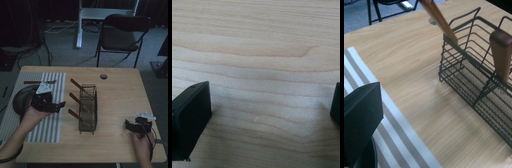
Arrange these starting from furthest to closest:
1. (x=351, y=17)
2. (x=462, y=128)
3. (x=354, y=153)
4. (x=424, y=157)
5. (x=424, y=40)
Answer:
(x=351, y=17), (x=424, y=40), (x=462, y=128), (x=424, y=157), (x=354, y=153)

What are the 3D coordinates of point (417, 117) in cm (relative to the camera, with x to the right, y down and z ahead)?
(-1.8, 6.2, 27.8)

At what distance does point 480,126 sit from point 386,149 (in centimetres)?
16.5

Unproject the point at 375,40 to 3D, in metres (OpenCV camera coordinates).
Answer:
(-0.137, -0.112, 0.404)

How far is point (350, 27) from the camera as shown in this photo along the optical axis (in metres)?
1.48

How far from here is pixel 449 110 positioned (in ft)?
0.95

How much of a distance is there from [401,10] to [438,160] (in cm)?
167.1

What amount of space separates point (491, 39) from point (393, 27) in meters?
0.39

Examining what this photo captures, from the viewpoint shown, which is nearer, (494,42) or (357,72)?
(494,42)

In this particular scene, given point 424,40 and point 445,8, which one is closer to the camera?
point 424,40

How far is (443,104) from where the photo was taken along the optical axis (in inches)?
11.62

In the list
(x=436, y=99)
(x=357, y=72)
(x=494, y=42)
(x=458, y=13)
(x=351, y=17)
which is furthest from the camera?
(x=351, y=17)

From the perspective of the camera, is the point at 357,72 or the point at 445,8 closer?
the point at 357,72

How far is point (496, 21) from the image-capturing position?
481 mm

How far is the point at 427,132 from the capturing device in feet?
0.86

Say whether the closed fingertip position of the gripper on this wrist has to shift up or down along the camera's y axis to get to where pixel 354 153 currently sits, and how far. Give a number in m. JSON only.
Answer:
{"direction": "down", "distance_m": 0.023}

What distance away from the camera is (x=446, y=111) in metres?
0.29

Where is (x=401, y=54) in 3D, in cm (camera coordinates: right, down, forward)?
(-6.3, -7.1, 37.4)

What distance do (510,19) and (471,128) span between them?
0.19 m

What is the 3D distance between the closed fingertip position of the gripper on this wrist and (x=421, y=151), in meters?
0.17

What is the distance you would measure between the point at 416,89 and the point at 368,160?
0.489ft

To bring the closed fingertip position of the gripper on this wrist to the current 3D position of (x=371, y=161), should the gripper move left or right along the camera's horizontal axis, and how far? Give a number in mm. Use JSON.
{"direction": "left", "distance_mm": 94}

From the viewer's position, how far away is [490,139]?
256 millimetres

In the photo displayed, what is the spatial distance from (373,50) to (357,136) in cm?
34.4

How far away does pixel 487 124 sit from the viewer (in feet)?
0.89

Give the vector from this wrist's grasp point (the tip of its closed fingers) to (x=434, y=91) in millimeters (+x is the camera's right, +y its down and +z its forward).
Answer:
(-2, 8, 201)

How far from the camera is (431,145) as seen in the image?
0.817 ft
